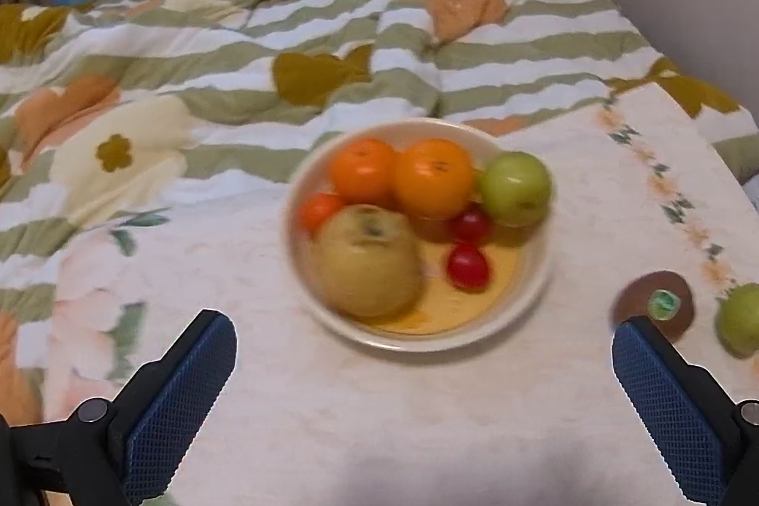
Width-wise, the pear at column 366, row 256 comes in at 6.5 centimetres.
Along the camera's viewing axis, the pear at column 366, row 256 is 26.3 centimetres out.
